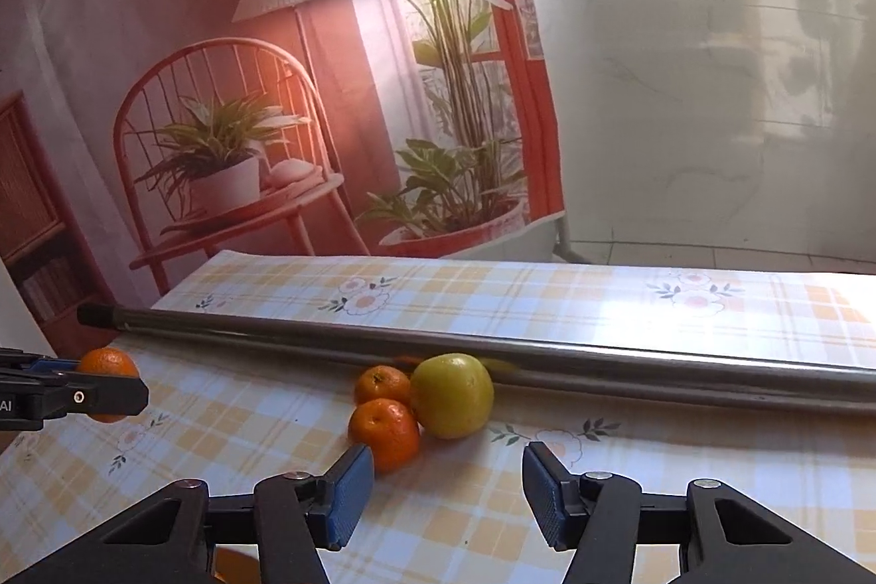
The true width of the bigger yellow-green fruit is 0.044 metres.
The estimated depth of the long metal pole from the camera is 0.245 metres.
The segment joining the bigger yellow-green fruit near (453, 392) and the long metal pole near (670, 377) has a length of 0.116 metres.
